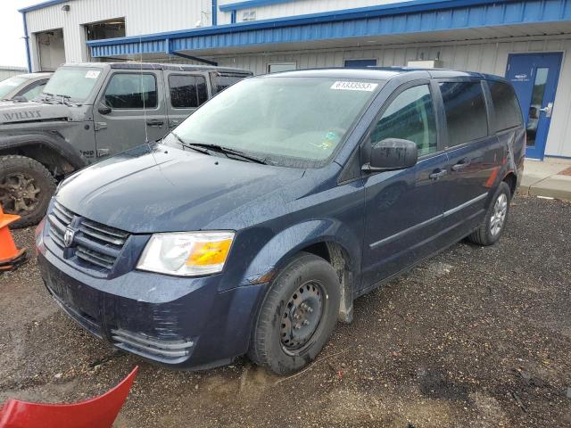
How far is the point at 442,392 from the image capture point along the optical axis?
8.54ft

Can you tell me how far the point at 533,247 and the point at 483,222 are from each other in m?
0.93

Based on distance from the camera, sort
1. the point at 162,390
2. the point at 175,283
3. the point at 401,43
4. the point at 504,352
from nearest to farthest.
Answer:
1. the point at 175,283
2. the point at 162,390
3. the point at 504,352
4. the point at 401,43

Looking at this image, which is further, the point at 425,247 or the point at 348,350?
the point at 425,247

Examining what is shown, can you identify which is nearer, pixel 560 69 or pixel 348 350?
pixel 348 350

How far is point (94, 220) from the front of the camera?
2369 mm

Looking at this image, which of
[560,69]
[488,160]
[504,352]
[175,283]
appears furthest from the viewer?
[560,69]

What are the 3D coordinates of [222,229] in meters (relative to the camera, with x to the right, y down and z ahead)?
(-0.31, 0.08, 2.21)

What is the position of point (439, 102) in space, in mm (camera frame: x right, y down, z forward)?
(1242, -904, 3609)

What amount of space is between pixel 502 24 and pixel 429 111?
5.95m

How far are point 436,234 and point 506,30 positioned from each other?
7.08 meters

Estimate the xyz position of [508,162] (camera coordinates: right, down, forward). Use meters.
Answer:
(2.39, -0.55, 4.79)

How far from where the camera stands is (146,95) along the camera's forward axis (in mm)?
6352

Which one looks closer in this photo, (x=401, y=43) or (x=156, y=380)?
(x=156, y=380)

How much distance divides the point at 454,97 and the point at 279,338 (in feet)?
8.58

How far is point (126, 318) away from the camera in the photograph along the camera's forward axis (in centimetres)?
218

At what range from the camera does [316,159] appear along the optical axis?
279 cm

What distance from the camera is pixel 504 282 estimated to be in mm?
4188

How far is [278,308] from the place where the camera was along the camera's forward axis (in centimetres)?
241

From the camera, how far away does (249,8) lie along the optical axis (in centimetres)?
1455

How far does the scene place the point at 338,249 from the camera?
2824 millimetres

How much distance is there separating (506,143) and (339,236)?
2.93m

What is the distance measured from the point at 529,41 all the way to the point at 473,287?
7718 millimetres
